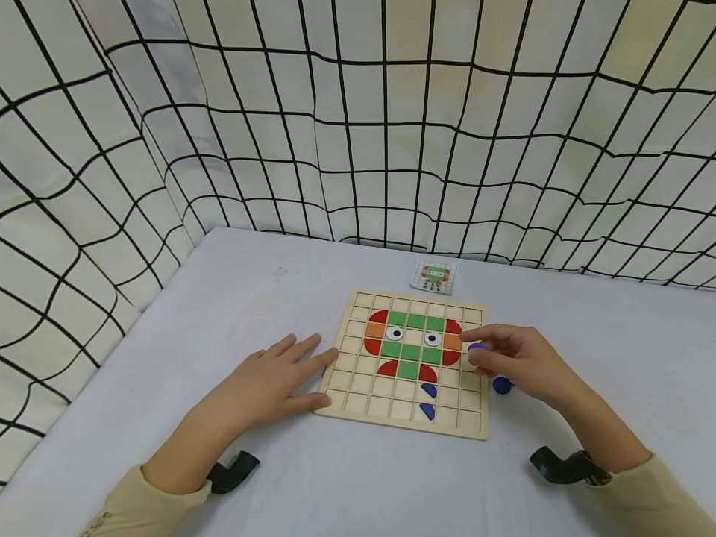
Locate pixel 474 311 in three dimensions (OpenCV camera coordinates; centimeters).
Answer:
(18.7, 7.7, 56.5)

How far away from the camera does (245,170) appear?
0.612 meters

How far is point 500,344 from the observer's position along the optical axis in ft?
1.413

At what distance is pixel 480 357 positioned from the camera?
421mm

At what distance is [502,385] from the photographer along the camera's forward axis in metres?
0.471

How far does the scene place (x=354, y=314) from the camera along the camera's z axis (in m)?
0.565

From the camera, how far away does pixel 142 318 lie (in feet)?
1.874

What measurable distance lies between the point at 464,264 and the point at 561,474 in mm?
381

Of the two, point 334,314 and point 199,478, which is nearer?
point 199,478

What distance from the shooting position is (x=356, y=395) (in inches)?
18.85

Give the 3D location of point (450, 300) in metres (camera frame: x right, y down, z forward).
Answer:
(0.152, 0.059, 0.582)

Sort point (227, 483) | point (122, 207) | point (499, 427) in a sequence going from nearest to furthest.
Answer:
point (227, 483) < point (499, 427) < point (122, 207)

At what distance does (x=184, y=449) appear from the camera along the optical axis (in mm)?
357

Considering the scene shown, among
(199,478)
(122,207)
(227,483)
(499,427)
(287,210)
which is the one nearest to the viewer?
(199,478)

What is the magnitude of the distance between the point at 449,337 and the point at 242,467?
310 millimetres

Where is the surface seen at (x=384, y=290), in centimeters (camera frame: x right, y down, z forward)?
(4.4, 4.0, 60.0)

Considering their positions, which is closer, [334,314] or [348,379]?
[348,379]

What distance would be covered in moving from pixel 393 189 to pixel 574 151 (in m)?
0.273

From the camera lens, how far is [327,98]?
483 millimetres

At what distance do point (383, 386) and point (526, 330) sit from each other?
205 mm

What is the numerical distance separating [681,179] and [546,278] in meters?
0.255

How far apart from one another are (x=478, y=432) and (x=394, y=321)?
20.3cm

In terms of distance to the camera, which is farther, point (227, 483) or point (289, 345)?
point (289, 345)
